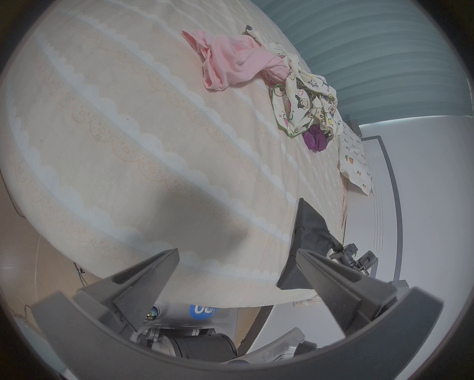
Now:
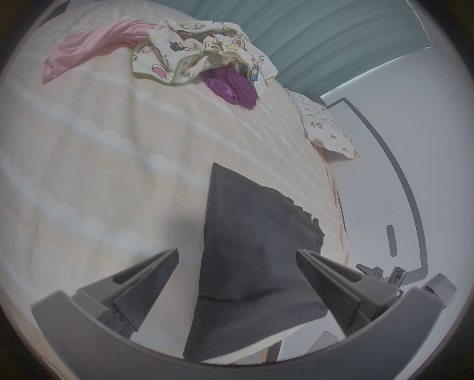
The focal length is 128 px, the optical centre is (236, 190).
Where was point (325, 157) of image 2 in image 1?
[346, 185]
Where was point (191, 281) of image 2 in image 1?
[289, 253]
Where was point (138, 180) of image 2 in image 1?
[284, 207]
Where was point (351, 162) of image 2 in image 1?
[365, 197]
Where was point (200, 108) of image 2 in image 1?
[300, 158]
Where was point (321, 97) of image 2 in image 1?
[359, 126]
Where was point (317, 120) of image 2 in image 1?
[351, 154]
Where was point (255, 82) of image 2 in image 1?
[329, 141]
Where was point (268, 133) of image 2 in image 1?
[321, 172]
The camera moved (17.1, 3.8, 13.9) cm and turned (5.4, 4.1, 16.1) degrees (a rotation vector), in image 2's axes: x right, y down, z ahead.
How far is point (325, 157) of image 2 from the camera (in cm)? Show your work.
In image 1: (346, 185)
Lens distortion: too large to triangulate
Estimated depth ≈ 79.5 cm
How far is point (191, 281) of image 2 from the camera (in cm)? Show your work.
In image 1: (289, 253)
Lens distortion: too large to triangulate
Estimated depth ≈ 9.8 cm
